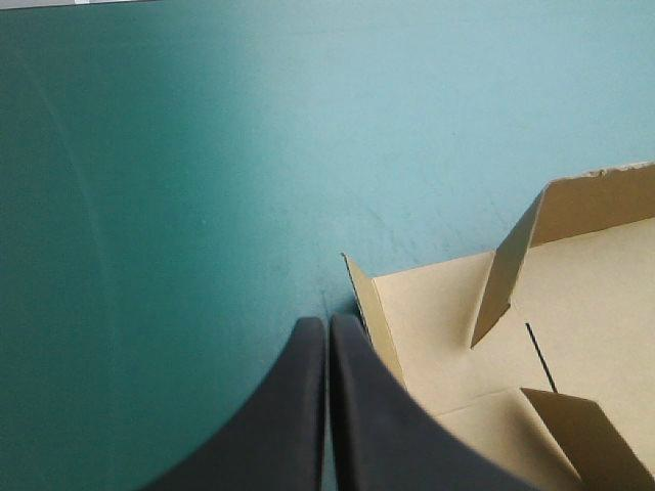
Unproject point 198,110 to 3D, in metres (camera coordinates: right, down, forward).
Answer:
(-0.108, -0.095, 0.438)

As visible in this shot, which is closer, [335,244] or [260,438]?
[260,438]

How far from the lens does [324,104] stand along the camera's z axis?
1.465 ft

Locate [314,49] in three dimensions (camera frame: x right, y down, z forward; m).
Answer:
(-0.008, -0.159, 0.470)

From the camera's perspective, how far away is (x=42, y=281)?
1.195 feet

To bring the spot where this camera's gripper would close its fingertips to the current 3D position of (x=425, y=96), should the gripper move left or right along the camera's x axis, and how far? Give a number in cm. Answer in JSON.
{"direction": "right", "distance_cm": 9.0}

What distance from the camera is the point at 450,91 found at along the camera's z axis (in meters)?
0.462

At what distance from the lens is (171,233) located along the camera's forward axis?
390mm

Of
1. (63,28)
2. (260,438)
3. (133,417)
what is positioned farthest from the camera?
(63,28)

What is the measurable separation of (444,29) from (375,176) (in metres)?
0.179

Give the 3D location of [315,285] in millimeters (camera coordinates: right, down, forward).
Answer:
(-6, 50, 382)

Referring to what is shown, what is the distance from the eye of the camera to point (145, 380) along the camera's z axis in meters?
0.346

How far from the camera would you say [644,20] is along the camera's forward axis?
512mm

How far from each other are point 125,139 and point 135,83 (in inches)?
2.31

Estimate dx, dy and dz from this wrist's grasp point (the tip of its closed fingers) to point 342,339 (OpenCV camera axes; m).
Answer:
(0.002, -0.007, -0.018)

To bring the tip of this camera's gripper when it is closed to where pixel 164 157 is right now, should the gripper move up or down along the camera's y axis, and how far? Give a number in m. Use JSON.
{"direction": "up", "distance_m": 0.084}

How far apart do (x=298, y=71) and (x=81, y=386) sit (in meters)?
0.306

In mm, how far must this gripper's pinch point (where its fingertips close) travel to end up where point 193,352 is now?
261

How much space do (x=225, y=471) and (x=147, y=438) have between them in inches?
12.22

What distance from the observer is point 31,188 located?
0.393 metres

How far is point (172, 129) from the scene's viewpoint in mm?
429

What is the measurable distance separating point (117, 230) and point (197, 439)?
164 millimetres

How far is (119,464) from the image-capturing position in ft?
1.068

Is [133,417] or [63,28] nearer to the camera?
[133,417]

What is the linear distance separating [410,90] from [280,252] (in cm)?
19.4

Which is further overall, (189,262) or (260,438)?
(189,262)

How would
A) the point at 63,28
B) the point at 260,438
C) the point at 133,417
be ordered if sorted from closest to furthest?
the point at 260,438 → the point at 133,417 → the point at 63,28
